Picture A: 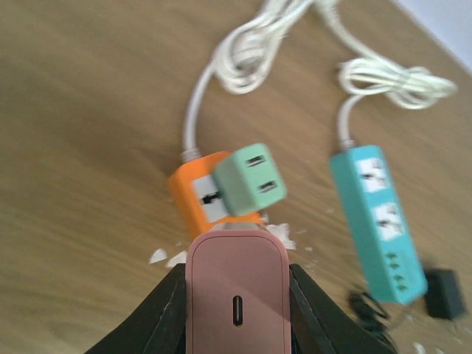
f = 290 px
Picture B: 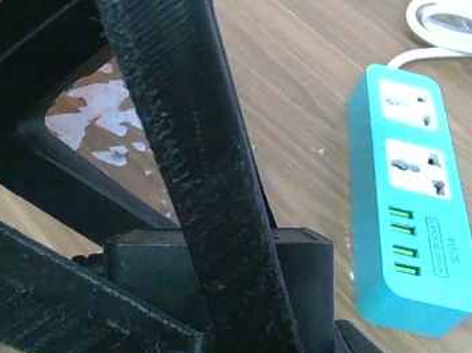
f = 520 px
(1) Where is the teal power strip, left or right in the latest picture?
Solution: right
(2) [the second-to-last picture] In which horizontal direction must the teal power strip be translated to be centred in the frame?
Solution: left
